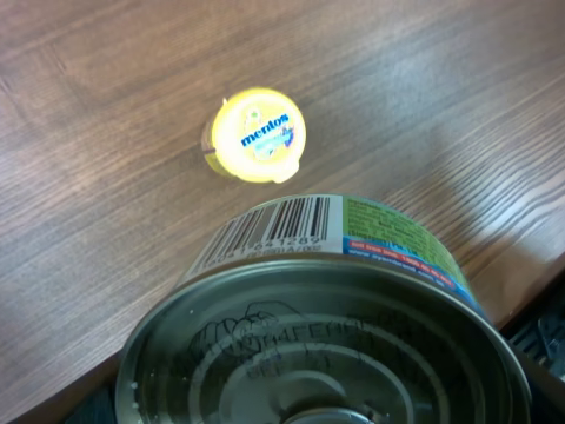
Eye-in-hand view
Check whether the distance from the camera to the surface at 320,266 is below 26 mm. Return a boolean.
False

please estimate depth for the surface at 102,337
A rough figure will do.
~301 mm.

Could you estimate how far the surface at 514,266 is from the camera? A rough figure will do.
~426 mm.

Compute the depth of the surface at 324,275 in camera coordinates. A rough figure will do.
~64 mm.

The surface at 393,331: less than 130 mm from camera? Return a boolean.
True

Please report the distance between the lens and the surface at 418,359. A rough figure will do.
~71 mm.

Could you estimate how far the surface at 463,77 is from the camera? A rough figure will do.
~377 mm.

